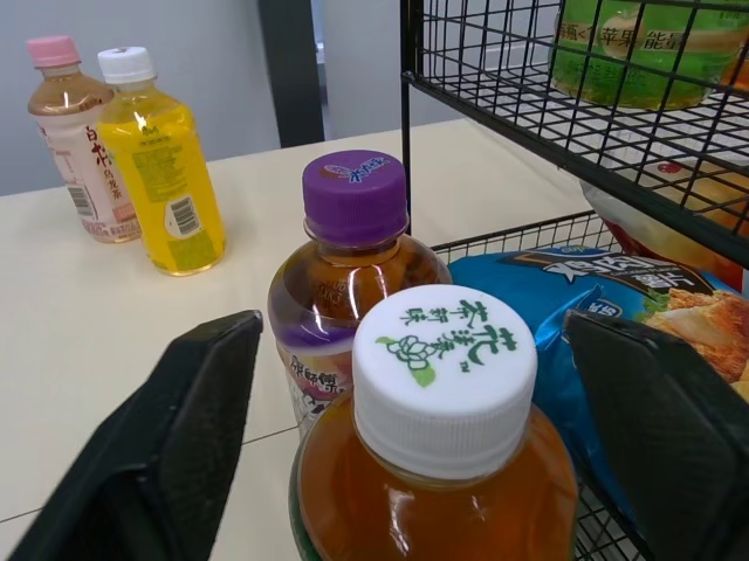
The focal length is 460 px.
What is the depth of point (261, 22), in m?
0.586
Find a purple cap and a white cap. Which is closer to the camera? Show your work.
Purple cap: at (352, 234), depth ≈ 12.3 cm
White cap: at (126, 66), depth ≈ 27.9 cm
Depths: 12.3 < 27.9
Answer: purple cap
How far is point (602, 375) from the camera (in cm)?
8.6
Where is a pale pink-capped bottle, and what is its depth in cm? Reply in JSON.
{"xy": [77, 140], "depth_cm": 33.9}
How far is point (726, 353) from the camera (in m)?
0.154
